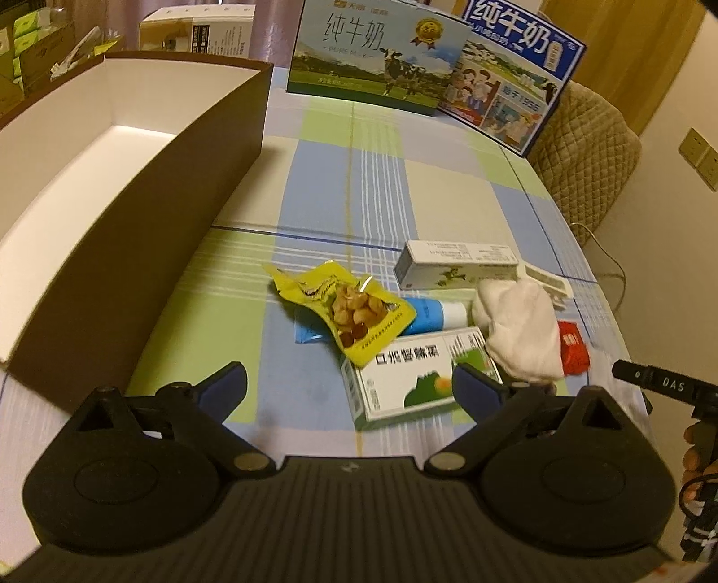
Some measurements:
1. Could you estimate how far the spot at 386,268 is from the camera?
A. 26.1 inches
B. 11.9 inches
B. 11.9 inches
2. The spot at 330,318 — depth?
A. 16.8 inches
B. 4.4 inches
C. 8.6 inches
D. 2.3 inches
C. 8.6 inches
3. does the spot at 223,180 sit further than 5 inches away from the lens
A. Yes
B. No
A. Yes
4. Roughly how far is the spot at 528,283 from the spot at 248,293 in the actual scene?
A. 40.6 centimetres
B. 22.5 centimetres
B. 22.5 centimetres
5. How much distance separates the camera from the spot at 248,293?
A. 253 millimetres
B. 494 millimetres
A. 253 millimetres
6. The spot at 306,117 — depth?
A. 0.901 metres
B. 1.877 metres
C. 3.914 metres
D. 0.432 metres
D. 0.432 metres
